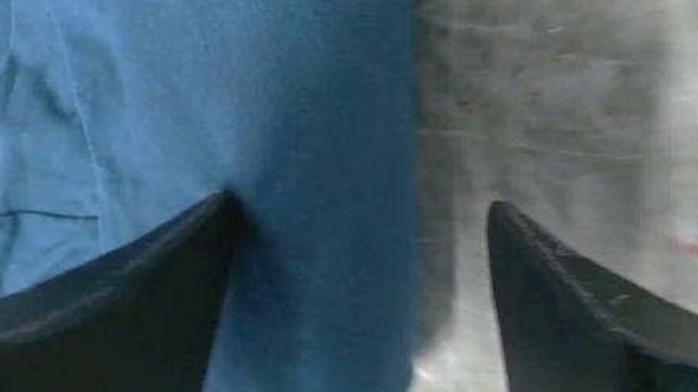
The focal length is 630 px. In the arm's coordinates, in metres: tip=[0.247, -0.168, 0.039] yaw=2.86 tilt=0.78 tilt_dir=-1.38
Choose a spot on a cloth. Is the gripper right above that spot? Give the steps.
Cloth: at (187, 23)
Spot straight below the gripper: (360, 213)
Offset right in the image ≈ -0.041 m
Offset up in the image ≈ 0.044 m
Image right, in the arm's axes = (cos(yaw), sin(yaw)) = (cos(2.86), sin(2.86)) = (-0.961, 0.278)
Image up, in the arm's axes = (-sin(yaw), cos(yaw)) = (-0.278, -0.961)
Move = offset right × image right + offset up × image up = -0.041 × (-0.961, 0.278) + 0.044 × (-0.278, -0.961) = (0.027, -0.054) m
New position = tip + move = (0.247, -0.168) + (0.027, -0.054) = (0.274, -0.222) m
Distance to move = √(0.027² + (-0.054)²) = 0.060 m
Lined up (within 0.02 m)? 0.060 ≥ 0.02, so no
